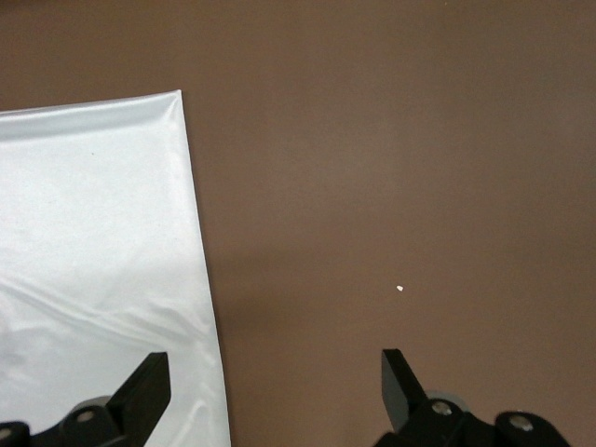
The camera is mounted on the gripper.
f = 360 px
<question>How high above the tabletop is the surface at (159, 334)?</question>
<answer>Its height is 0 millimeters.</answer>
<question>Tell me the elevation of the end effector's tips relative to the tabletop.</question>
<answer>I'd estimate 409 millimeters.</answer>
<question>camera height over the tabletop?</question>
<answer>It's 570 millimeters up.</answer>
